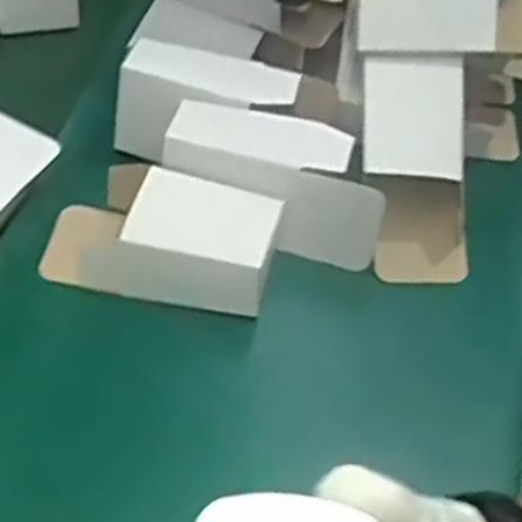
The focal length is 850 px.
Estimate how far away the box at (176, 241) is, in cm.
53.7
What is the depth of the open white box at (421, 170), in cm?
54.9
